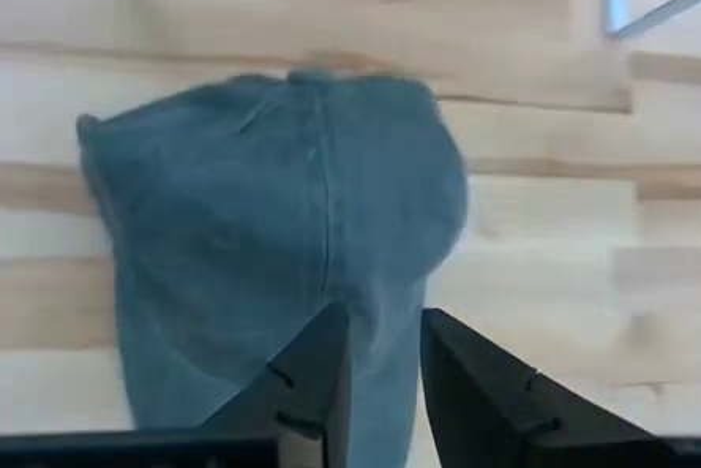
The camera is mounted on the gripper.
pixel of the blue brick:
no blue brick in view
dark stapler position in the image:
dark stapler not visible
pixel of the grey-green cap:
(280, 250)
